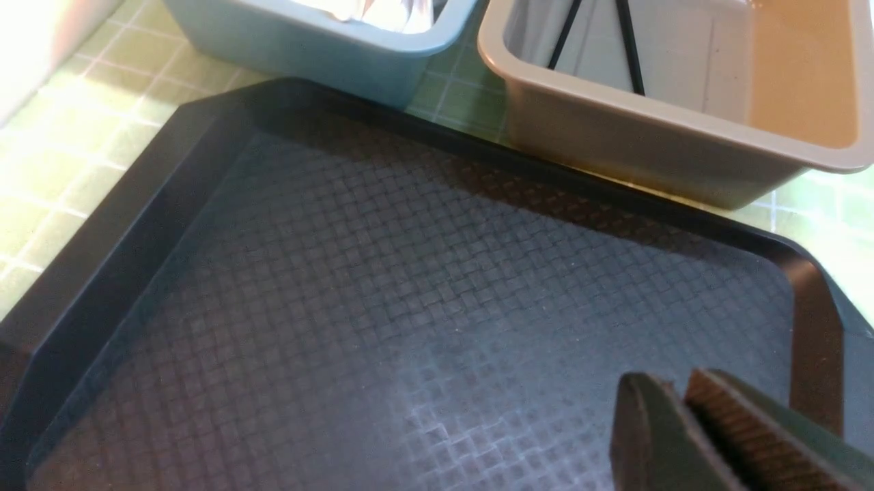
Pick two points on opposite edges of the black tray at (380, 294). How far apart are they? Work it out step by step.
Actual span ≈ 43.8 cm
Opposite edges: (35, 285), (833, 285)
Span in pixels = 833 - 35 = 798 px
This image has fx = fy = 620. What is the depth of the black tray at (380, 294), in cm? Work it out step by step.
Depth = focal length * actual span / span in pixels = 620 * 43.8 / 798 = 34.0 cm
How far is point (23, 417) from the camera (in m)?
0.290
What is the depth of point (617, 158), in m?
0.398
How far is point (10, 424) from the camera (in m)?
0.283
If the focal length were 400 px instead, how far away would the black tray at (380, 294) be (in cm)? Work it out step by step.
Depth = focal length * actual span / span in pixels = 400 * 43.8 / 798 = 22.0 cm
